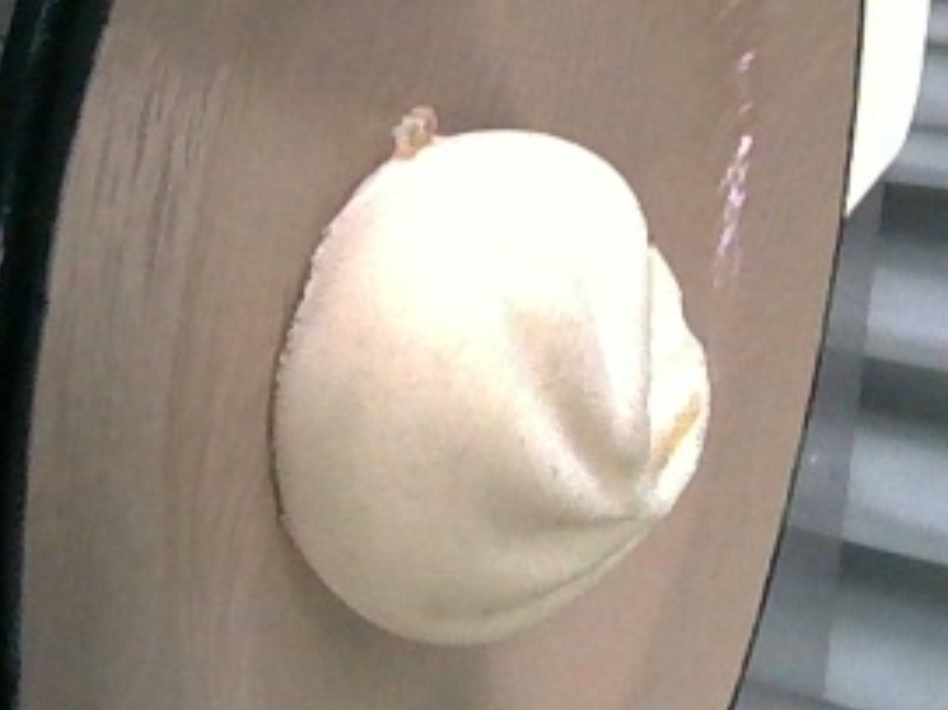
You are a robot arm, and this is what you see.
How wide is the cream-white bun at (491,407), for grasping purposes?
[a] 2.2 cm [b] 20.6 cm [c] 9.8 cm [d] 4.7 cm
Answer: [d] 4.7 cm
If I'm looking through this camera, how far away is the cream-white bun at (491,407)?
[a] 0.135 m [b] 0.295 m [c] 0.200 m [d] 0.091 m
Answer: [a] 0.135 m
